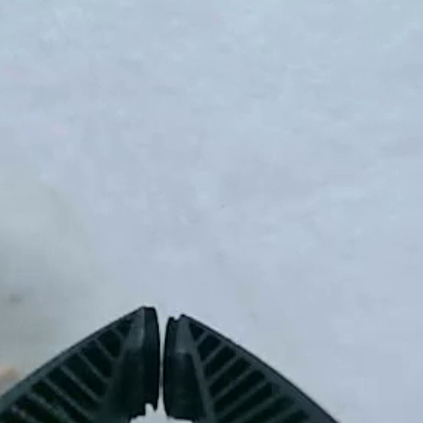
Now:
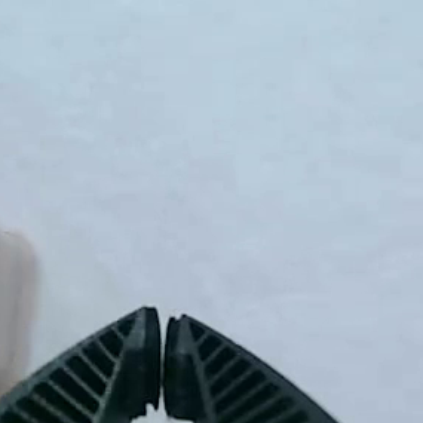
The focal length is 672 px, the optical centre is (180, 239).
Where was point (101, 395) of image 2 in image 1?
on the gripper
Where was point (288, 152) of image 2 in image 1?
out of view
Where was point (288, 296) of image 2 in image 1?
[318, 194]
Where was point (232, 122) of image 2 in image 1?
out of view
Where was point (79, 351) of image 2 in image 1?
on the gripper
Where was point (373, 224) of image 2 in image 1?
out of view
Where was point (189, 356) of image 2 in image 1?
on the gripper
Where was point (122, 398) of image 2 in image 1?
on the gripper
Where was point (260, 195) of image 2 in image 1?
[264, 48]
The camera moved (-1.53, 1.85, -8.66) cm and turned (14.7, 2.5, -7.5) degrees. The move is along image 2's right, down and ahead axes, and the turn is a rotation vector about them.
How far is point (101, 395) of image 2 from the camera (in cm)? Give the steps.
Same point in image 1: it moves with the camera, so can't triangulate
Depth by eye ≈ 11.5 cm
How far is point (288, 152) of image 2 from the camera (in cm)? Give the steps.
Same point in image 1: out of view, so can't triangulate
Depth by eye ≈ 30.0 cm
